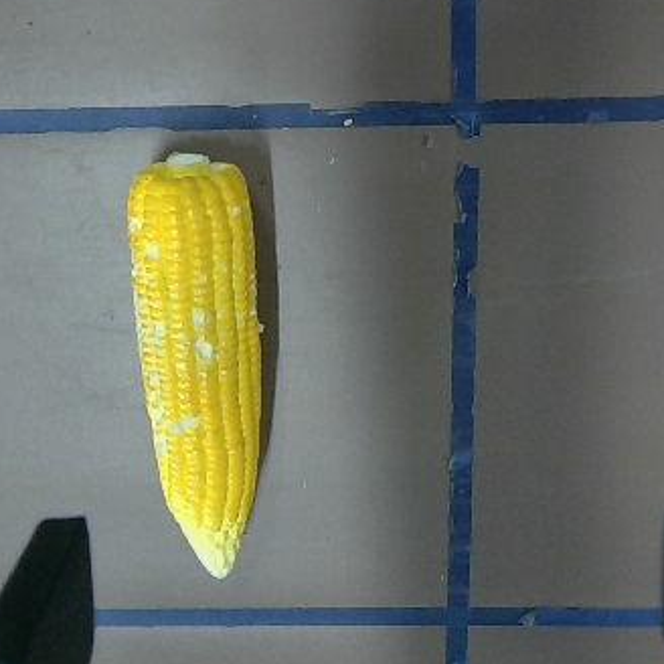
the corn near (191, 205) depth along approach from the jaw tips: 0.187 metres.
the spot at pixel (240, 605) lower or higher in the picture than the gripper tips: Lower.
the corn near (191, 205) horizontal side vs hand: Left.
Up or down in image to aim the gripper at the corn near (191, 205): Up.
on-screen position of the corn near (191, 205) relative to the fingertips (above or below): Above.
